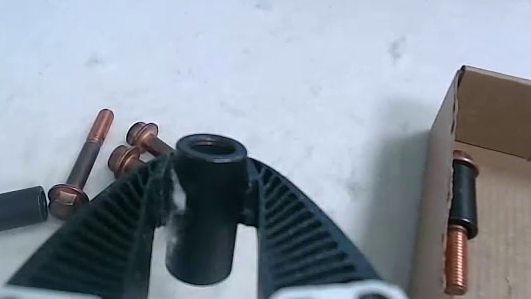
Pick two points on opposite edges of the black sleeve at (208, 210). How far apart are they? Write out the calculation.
Real span ≈ 4.4 cm
Edges: (203, 285), (214, 135)
Span in the image = √((214 − 203)² + (285 − 135)²) = 150 px
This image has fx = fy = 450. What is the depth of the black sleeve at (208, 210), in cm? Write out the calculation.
Depth = focal length × real span ÷ span in the image = 450 × 4.4 ÷ 150 = 13.2 cm
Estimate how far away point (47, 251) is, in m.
0.092
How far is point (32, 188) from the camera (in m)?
0.224
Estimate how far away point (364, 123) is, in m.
0.277
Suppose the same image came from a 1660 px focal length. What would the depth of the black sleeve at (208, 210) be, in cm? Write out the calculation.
Depth = focal length × real span ÷ span in the image = 1660 × 4.4 ÷ 150 = 48.7 cm
